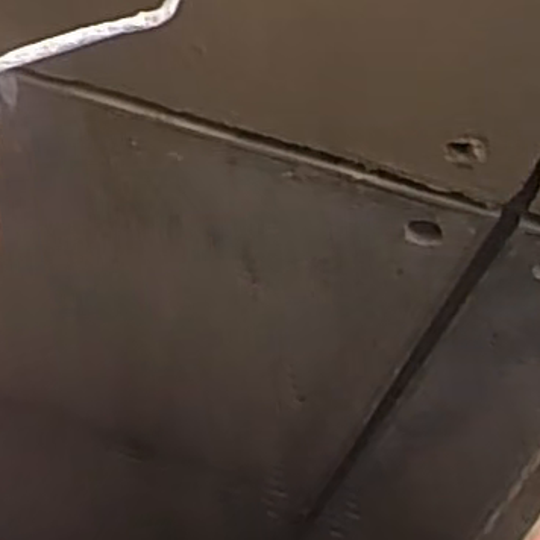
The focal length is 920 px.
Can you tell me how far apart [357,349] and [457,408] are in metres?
0.135

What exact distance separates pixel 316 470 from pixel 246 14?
785 mm

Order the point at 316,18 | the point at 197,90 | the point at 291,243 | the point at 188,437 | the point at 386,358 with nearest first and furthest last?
the point at 316,18 < the point at 197,90 < the point at 291,243 < the point at 386,358 < the point at 188,437

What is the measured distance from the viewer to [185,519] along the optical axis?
105.37 inches

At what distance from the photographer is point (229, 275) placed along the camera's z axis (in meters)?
0.931

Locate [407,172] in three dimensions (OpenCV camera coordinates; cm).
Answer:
(10.8, -7.7, 72.5)

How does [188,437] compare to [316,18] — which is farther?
[188,437]

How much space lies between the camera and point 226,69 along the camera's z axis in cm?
68.1

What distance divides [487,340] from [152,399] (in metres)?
0.533

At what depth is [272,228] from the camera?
2.775 ft

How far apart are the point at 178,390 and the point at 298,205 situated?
1.673 feet

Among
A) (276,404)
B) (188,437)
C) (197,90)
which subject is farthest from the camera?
(188,437)

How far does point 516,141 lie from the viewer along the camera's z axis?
67.7 cm

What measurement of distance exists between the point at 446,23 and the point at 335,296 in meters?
0.371

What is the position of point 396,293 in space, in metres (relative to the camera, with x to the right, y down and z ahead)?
(0.122, 0.023, 0.890)

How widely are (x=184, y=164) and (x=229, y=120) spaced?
80 millimetres

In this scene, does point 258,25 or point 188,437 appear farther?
point 188,437

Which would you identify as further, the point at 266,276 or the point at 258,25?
the point at 266,276

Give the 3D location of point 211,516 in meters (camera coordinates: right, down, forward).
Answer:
(-0.168, 0.707, 2.645)

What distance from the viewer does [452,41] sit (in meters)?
0.624

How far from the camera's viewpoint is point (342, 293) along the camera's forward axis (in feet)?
3.018

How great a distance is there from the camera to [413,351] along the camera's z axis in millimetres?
966

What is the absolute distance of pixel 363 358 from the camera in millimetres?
1011
